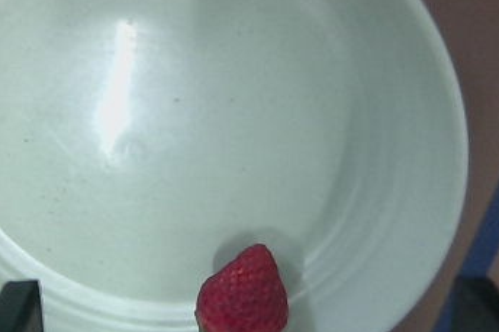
To center the gripper on the mint-green plate at [121, 61], go left or right?
A. right
B. left

B

Along the direction of approach, how far does the strawberry at [240, 312] lie ahead of the tips?
A. 4.4 inches
B. 2.3 inches

B

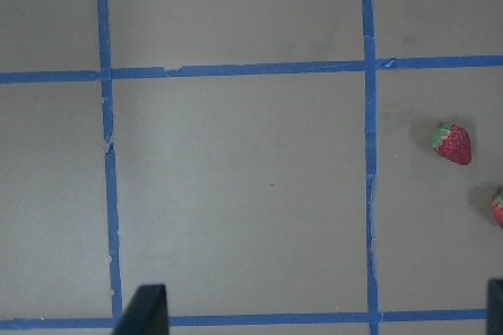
To center the gripper on the strawberry at [452, 143], go left or right?
A. right
B. left

A

Along the direction of approach, how far does the strawberry at [452, 143] lie ahead of the tips?
A. 22.3 inches
B. 11.8 inches

B

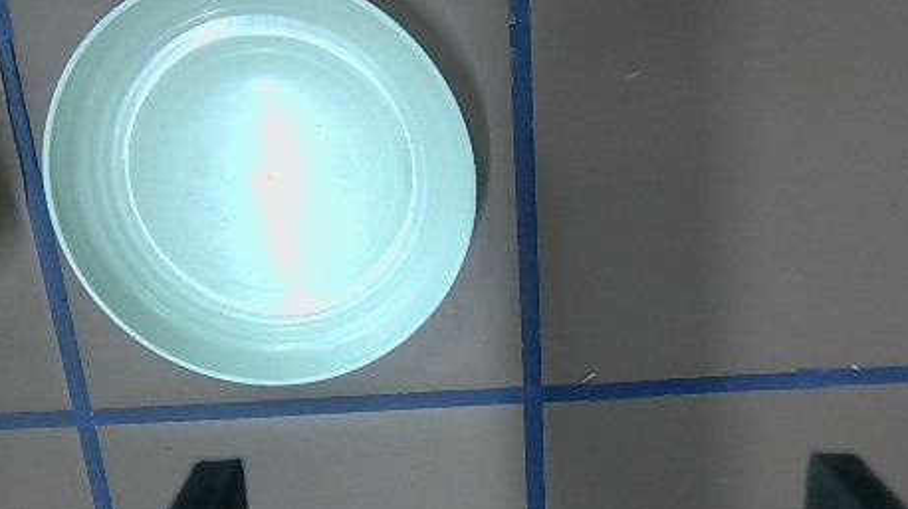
To center the gripper on the mint-green plate at [258, 153], go left or right?
A. right
B. left

B

Along the direction of approach, how far does the mint-green plate at [258, 153] lie ahead of the tips?
A. 17.0 inches
B. 11.3 inches
C. 25.8 inches
D. 7.4 inches

B

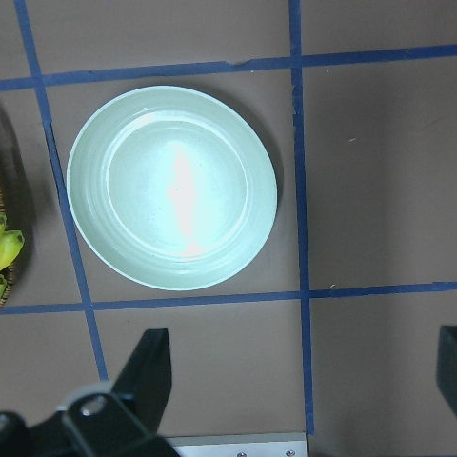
To center the gripper on the mint-green plate at [171, 185], go left or right?
A. right
B. left

B

Along the direction of approach, how far does the mint-green plate at [171, 185] lie ahead of the tips?
A. 11.1 inches
B. 17.7 inches

A

